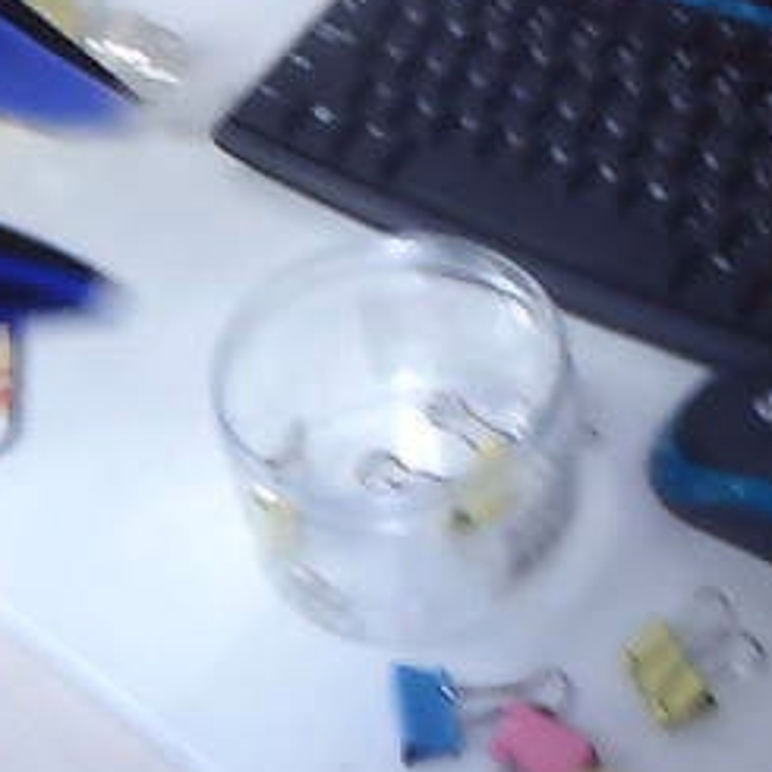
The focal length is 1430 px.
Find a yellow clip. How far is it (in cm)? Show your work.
Position in the image: (675, 691)
Edge pixels: (640, 638), (693, 717)
Span in pixels = sqrt((693 - 640)**2 + (717 - 638)**2) = 95 px
Physical span ~ 2.6 cm
Depth = focal length * physical span / span in pixels = 1430 * 2.6 / 95 = 39.1 cm
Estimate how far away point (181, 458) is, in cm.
46.1
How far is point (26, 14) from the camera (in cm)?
28.8
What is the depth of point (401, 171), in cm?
50.5
